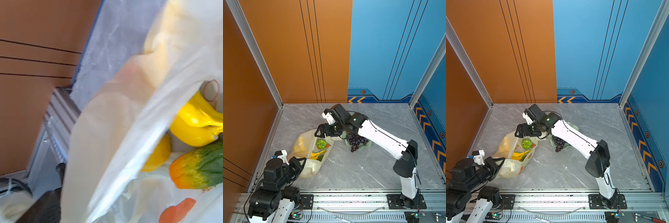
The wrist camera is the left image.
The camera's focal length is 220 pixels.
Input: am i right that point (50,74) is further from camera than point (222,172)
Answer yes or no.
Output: yes
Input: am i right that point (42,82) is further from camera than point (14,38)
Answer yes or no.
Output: yes
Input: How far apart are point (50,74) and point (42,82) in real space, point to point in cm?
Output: 2.7
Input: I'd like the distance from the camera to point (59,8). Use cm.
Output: 50.7
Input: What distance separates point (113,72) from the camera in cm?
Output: 46.7
